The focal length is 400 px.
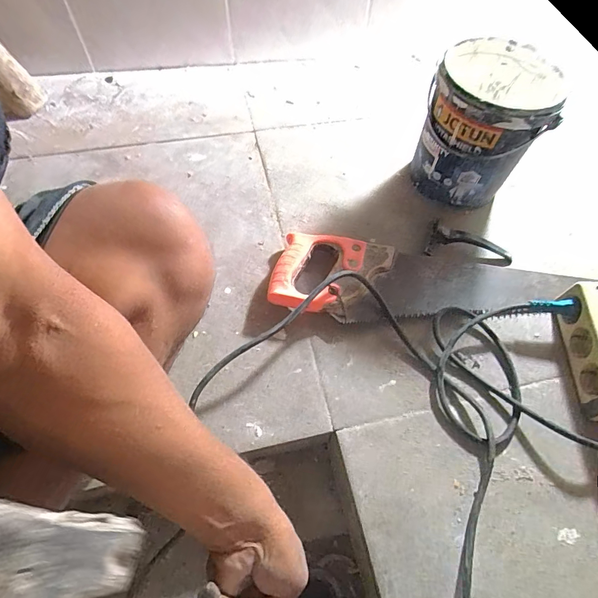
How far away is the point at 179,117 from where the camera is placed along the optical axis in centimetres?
68.0

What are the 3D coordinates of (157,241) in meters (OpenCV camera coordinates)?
(-0.119, -0.048, 0.332)

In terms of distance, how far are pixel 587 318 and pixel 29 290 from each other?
1.837 ft

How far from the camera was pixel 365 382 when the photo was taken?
18.31 inches

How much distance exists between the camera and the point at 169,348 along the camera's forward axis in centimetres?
37.0

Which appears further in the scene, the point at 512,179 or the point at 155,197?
the point at 512,179

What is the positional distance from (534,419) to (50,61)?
0.951m

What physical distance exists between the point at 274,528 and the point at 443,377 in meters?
0.250

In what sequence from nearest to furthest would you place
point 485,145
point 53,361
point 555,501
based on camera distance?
point 53,361 → point 555,501 → point 485,145

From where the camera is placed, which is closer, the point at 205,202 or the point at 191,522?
the point at 191,522

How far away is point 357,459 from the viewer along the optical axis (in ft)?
1.386

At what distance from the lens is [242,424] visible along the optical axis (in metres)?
0.432

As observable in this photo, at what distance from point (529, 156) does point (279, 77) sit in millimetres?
446

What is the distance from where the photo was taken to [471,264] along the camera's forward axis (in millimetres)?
549

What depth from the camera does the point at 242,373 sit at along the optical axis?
1.519 ft

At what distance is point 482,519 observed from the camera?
1.305 feet

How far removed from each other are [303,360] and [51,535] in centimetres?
29.8

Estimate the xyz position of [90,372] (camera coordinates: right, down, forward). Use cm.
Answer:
(-13.7, 4.9, 26.0)

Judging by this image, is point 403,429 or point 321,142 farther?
point 321,142

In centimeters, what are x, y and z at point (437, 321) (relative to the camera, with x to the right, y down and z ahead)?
(17.3, 2.8, 49.5)

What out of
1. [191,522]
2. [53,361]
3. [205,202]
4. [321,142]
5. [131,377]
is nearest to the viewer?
[53,361]

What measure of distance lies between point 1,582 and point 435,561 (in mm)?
349

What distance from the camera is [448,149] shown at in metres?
0.531
